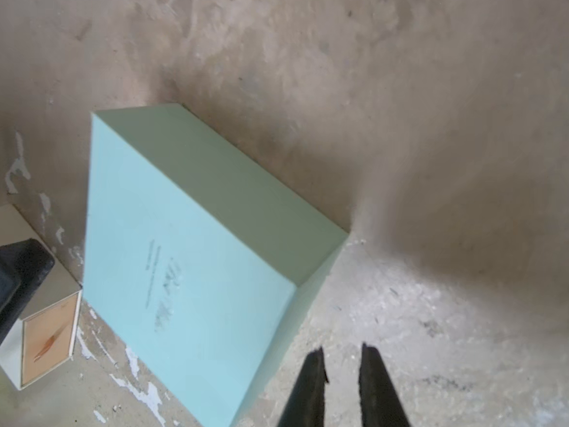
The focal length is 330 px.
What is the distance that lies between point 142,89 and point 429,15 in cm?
13.1

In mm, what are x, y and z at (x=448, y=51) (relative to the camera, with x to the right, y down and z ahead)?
(46, -42, 82)

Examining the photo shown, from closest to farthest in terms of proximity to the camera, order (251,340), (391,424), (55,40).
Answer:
(391,424) → (251,340) → (55,40)

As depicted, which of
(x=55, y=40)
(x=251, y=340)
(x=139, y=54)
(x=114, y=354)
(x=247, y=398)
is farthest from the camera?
(x=114, y=354)

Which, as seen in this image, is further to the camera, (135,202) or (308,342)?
(308,342)

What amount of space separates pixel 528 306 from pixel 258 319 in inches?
3.24

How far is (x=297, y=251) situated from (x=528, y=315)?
7.3 cm

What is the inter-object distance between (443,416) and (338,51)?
0.13 meters

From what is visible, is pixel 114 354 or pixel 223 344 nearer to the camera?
pixel 223 344

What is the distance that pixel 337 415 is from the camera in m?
0.16

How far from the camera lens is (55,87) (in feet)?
0.67

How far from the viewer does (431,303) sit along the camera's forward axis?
110 millimetres

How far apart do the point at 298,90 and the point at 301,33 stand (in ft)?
0.06

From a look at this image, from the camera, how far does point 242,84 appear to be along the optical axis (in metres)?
0.13

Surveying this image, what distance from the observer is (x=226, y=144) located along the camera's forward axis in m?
0.14

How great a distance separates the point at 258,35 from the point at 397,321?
0.11 m

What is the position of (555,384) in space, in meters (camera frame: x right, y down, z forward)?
(0.085, 0.050, 0.094)

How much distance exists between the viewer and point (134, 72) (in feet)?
0.53

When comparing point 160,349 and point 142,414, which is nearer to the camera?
point 160,349

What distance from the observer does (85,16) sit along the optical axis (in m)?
0.17

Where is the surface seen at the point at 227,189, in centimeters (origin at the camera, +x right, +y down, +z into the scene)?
(-1.8, -0.8, 11.6)

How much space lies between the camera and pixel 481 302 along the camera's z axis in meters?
0.10

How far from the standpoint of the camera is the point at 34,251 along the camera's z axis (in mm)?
179
